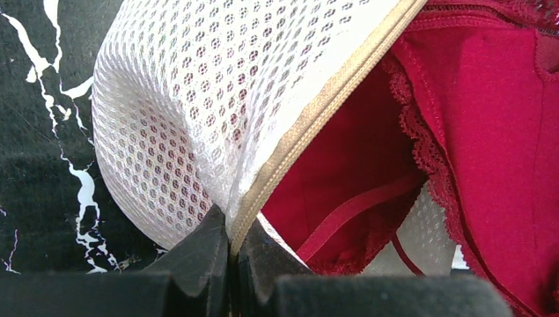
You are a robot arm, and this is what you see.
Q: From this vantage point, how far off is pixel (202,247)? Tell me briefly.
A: It's roughly 9.4 cm from the lens.
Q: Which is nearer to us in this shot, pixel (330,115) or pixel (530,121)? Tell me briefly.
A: That would be pixel (330,115).
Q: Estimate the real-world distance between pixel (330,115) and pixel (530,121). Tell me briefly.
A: Just about 10.7 cm.
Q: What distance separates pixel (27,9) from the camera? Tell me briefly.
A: The camera is 16.4 cm from pixel (27,9).
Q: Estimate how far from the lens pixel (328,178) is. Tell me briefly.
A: Estimated at 17.3 cm.
